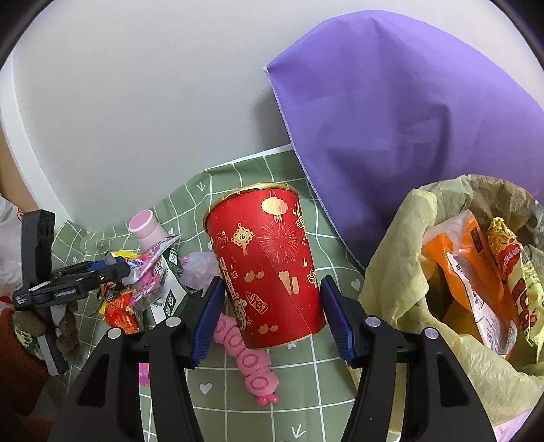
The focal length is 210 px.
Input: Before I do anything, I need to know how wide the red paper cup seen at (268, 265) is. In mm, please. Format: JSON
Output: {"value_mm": 47}
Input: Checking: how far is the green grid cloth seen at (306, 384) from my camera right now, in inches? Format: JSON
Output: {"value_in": 5.7}
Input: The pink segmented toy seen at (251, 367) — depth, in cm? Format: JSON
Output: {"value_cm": 15.8}
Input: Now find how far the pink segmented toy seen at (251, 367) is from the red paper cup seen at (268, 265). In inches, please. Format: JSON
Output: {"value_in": 5.0}
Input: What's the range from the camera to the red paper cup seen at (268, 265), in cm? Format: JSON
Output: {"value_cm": 9.4}
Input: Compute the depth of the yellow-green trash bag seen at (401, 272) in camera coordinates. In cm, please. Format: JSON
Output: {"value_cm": 10.8}
